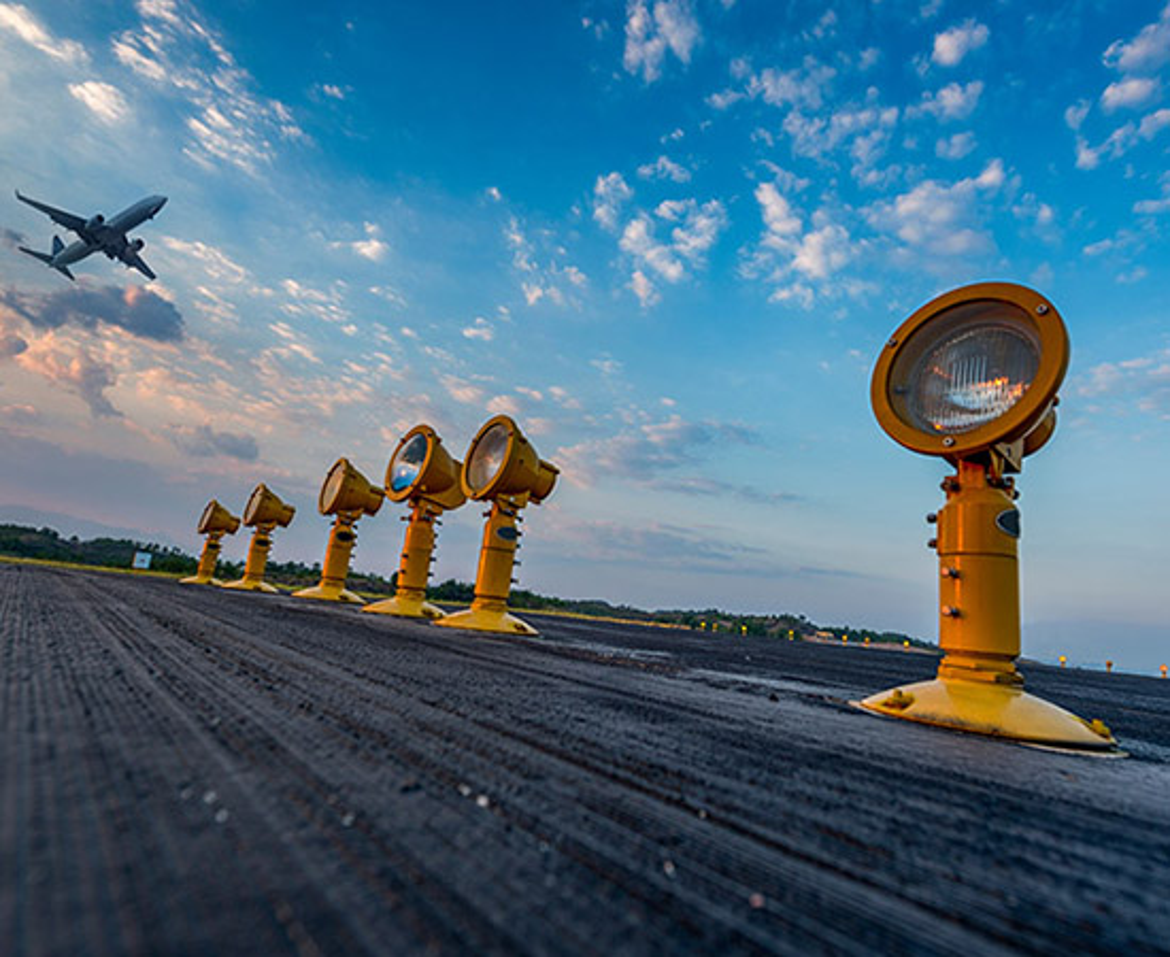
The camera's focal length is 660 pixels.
How far is the light lens near (966,368) from where the picture was taken?
29.6 inches.

camera to the circular base plate near (990,713) distance pls
24.0 inches.

In this image, is the yellow metal post near (983,626) over 70 inches away from the camera? (yes/no)
No.

Please report the distance between the lens and the light housing near (988,437).
27.2 inches.

If I'm looking through this camera, how far away is the surface at (964,619)?
26.8 inches.

What distance is the surface at (928,385) from the camera at?
30.7 inches.

Range to the surface at (956,341)?
30.2 inches.

How far apart, point to point, are the circular base plate near (990,713) and the yellow metal post near (983,626)?
3.8 inches.

